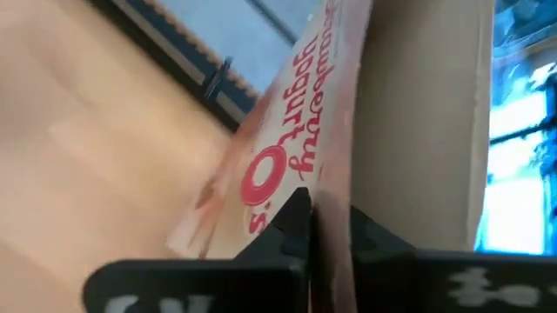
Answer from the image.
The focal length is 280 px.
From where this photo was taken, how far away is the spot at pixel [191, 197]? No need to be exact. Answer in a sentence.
The depth is 35 cm.

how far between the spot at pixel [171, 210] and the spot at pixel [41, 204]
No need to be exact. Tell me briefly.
Just about 12 cm.

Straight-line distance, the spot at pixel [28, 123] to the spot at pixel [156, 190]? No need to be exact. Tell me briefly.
Close to 14 cm.

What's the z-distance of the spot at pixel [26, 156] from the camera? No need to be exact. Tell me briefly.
Somewhere near 28 cm.

